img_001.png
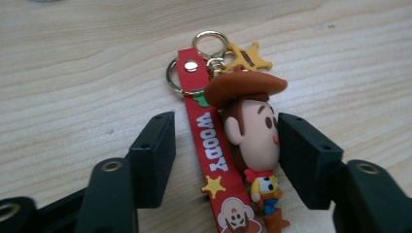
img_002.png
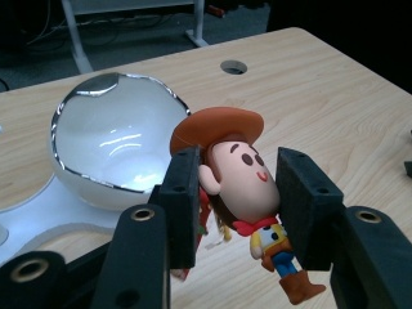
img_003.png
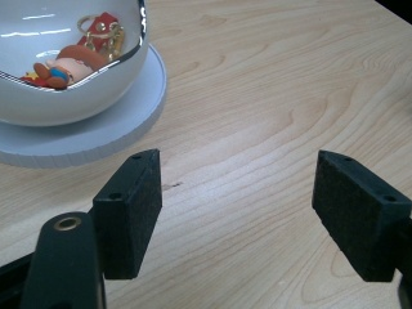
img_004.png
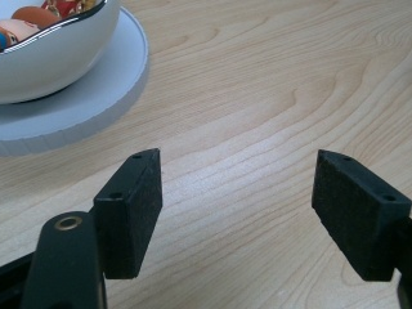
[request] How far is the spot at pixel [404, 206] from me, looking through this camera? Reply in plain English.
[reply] About 0.068 m from the camera.
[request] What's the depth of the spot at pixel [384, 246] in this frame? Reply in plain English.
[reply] I'd estimate 0.071 m.
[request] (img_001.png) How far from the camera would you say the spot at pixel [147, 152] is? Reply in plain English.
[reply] Somewhere near 0.070 m.
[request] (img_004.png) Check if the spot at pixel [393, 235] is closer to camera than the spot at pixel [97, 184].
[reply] yes
